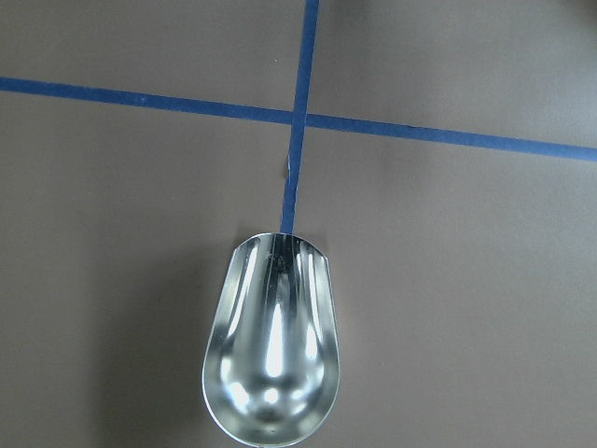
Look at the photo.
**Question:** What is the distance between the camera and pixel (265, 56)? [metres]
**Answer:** Roughly 0.33 metres from the viewpoint.

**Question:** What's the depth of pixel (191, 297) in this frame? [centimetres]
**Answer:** Estimated at 34 centimetres.

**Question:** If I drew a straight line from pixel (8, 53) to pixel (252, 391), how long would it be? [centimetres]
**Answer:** Estimated: 31 centimetres.

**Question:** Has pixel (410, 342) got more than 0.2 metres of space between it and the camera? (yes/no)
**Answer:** Yes

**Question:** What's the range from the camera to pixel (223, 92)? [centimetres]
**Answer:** Depth: 33 centimetres.

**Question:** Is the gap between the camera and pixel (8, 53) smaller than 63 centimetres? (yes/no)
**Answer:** Yes

